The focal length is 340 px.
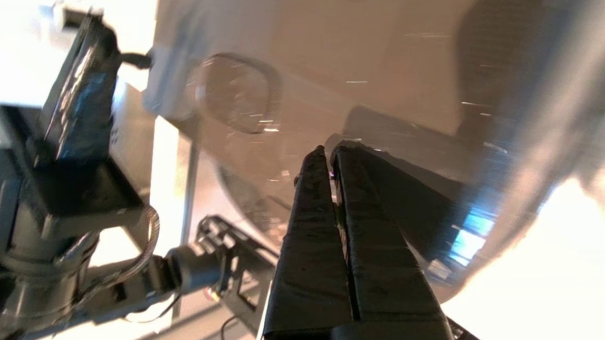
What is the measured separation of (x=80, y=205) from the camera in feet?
0.649

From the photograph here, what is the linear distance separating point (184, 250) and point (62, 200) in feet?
1.431

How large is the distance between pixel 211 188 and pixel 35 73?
591mm

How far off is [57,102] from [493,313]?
1.277ft

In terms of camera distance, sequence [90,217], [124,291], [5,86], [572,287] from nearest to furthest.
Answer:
[90,217], [572,287], [124,291], [5,86]

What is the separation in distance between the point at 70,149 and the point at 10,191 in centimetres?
3.8

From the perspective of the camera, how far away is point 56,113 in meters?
0.205

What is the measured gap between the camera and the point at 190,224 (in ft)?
2.816

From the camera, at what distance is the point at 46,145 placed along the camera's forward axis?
0.686ft

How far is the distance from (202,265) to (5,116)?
43.1 centimetres

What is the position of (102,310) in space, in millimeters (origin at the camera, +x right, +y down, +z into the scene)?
(-269, 190, 459)

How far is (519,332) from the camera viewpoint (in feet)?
0.999

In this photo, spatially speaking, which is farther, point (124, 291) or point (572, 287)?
point (124, 291)

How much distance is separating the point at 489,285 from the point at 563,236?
0.263ft

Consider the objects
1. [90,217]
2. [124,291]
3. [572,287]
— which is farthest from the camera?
[124,291]

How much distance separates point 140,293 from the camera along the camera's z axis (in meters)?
0.510

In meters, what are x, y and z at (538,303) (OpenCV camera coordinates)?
(0.206, 0.116, 0.289)

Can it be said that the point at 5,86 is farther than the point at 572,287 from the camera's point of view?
Yes

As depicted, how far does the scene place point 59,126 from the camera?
0.680 feet

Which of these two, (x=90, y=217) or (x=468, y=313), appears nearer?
(x=90, y=217)

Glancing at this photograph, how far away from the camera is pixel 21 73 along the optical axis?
0.901 metres

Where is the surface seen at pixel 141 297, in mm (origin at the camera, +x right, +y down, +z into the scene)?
(-240, 191, 509)

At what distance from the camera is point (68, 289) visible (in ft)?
0.865
